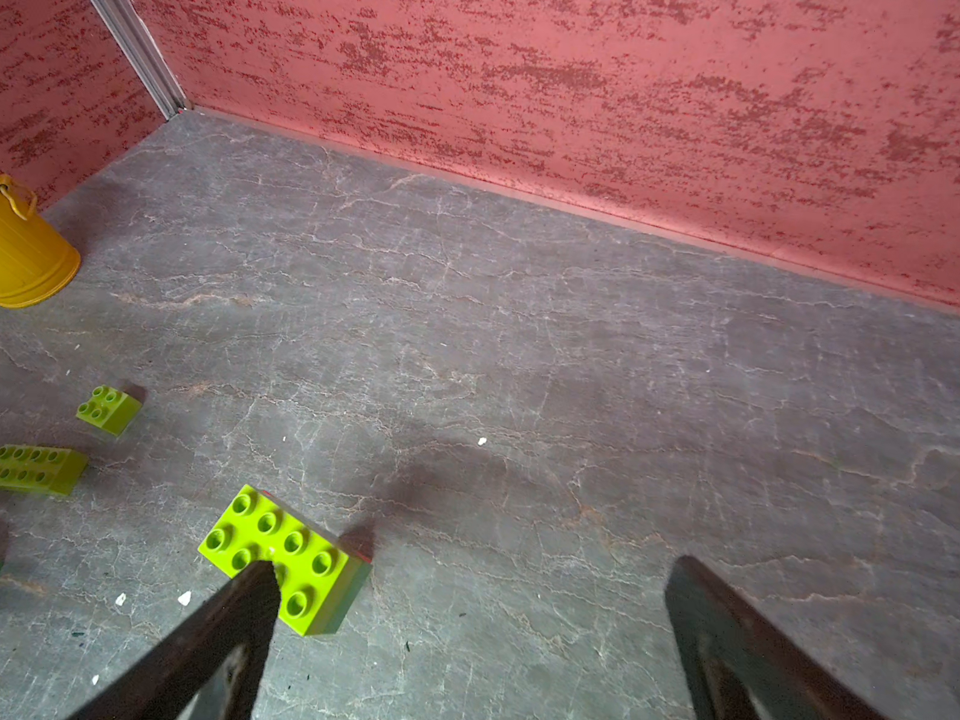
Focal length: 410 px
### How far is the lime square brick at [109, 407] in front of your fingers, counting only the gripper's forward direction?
The along-axis distance from the fingertips to the lime square brick at [109, 407] works out to 0.235 m.

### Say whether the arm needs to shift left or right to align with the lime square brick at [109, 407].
Relative to the gripper, the lime square brick at [109, 407] is on the left.

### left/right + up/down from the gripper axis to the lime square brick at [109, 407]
In the end effector's frame, pointing the fingers straight at the lime square brick at [109, 407] calls for a shift of 0.318 m to the left and 0.111 m down.

